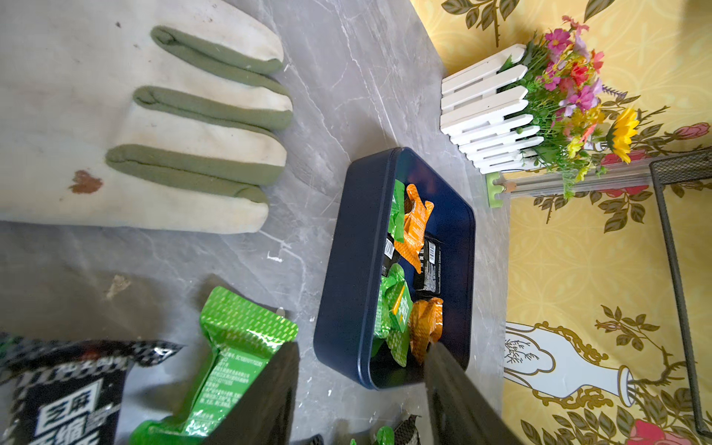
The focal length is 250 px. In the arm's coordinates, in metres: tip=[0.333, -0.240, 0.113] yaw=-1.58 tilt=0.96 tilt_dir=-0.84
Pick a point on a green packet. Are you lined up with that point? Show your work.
Green packet: pixel (246, 332)
Going straight down, the gripper lands at: (245, 309)
Offset right in the image ≈ 0.001 m
Offset up in the image ≈ -0.014 m
Image right, in the arm's axes = (cos(yaw), sin(yaw)) = (cos(-1.58), sin(-1.58)) = (-0.009, -1.000)
Image up, in the arm's axes = (-sin(yaw), cos(yaw)) = (1.000, -0.009)
Move = offset right × image right + offset up × image up = 0.001 × (-0.009, -1.000) + (-0.014) × (1.000, -0.009) = (-0.014, -0.001) m
Goal = tip + move = (0.333, -0.240) + (-0.014, -0.001) = (0.319, -0.241) m
Length of the move = √((-0.014)² + (-0.001)²) = 0.014 m
Lined up (within 0.02 m)? 0.014 < 0.02, so yes
